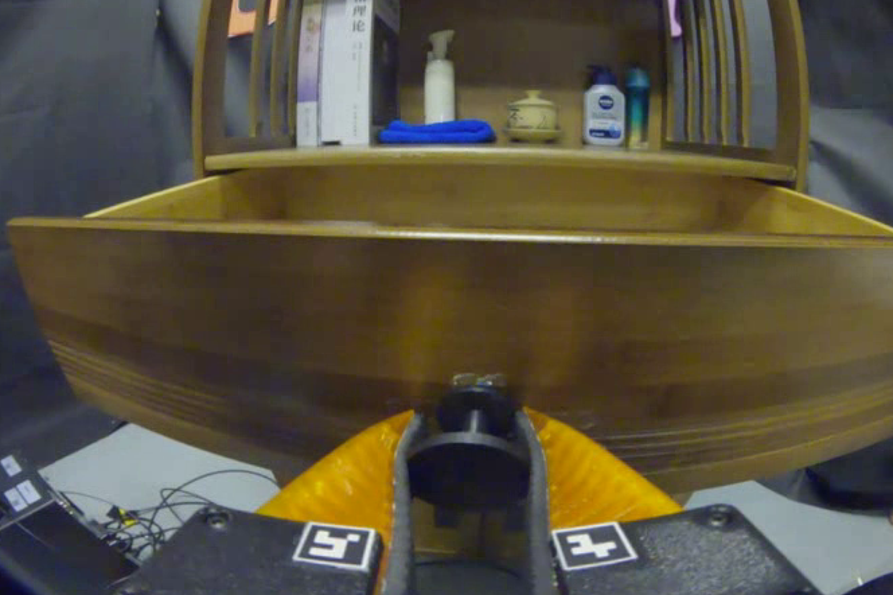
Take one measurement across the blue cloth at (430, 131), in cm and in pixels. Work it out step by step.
Actual span ≈ 14.1 cm
Edges: (381, 131), (494, 131)
Apparent span = 494 − 381 = 113 px
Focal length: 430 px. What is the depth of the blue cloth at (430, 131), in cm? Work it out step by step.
Depth = focal length × actual span / apparent span = 430 × 14.1 / 113 = 53.7 cm
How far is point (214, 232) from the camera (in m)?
0.137
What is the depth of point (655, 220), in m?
0.358
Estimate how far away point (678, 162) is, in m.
0.316
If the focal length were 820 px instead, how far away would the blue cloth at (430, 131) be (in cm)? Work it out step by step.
Depth = focal length × actual span / apparent span = 820 × 14.1 / 113 = 102.3 cm
